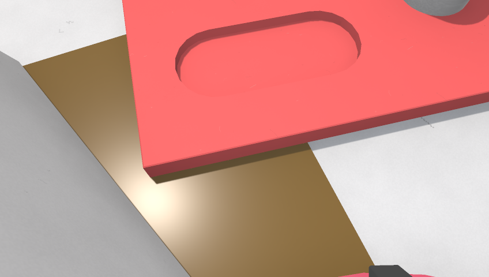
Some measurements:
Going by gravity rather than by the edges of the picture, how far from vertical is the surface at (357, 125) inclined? Roughly 0°
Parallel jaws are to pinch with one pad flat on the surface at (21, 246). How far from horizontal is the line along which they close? Roughly 15°
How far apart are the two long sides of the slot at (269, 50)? Roughly 0.04 m
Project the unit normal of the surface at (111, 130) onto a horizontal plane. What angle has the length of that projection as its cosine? Roughly 90°
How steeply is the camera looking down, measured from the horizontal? Roughly 65°
